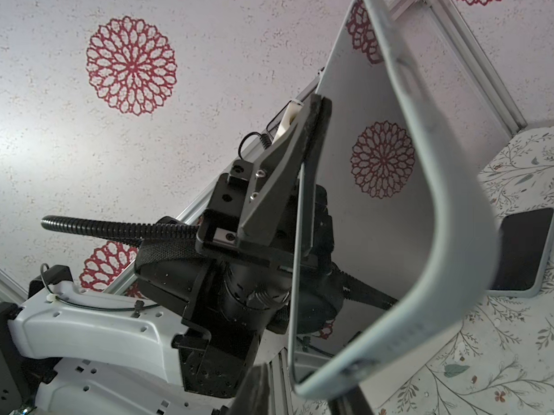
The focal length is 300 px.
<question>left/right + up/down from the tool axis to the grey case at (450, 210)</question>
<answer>Right by 22 millimeters, up by 68 millimeters</answer>
